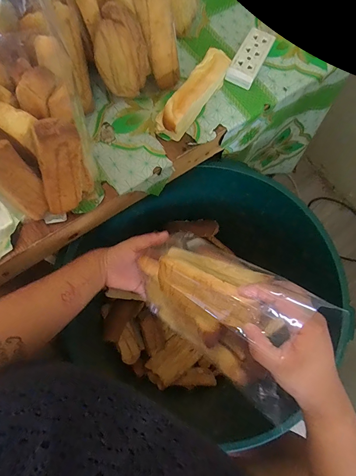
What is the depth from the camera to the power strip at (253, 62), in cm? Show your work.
Edge pixels: (264, 31), (235, 85)
Real span across the view ≈ 9.7 cm
Span in pixels = √((264 − 235)² + (85 − 31)²) = 61 px
Focal length ≈ 310 px
Depth = focal length × real span ÷ span in pixels = 310 × 9.7 ÷ 61 = 49.3 cm
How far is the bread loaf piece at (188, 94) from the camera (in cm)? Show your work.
Edge pixels: (222, 50), (158, 134)
Real span across the view ≈ 15.5 cm
Span in pixels = √((222 − 158)² + (134 − 50)²) = 106 px
Depth = focal length × real span ÷ span in pixels = 310 × 15.5 ÷ 106 = 45.3 cm
